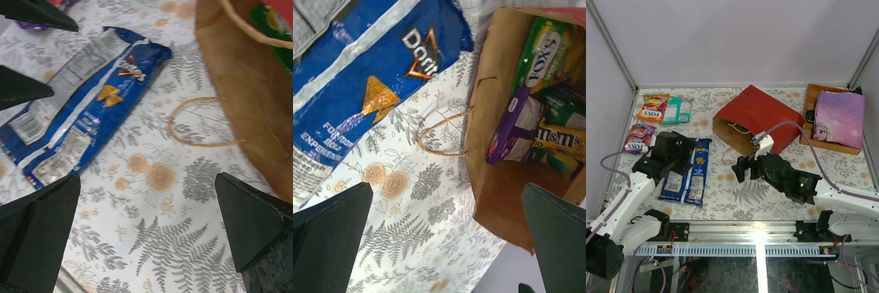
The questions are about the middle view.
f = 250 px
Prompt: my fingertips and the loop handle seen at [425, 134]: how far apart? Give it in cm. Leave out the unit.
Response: 17.9

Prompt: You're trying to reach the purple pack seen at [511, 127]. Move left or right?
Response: right

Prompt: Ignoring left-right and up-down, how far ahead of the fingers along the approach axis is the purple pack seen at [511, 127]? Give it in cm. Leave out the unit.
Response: 22.2

